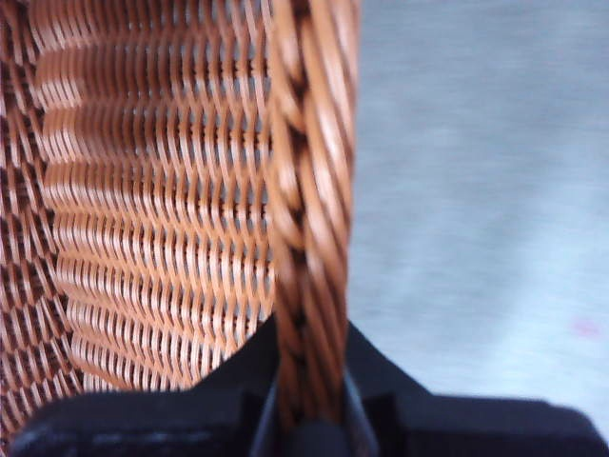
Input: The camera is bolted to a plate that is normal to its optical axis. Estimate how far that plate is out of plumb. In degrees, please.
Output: 73
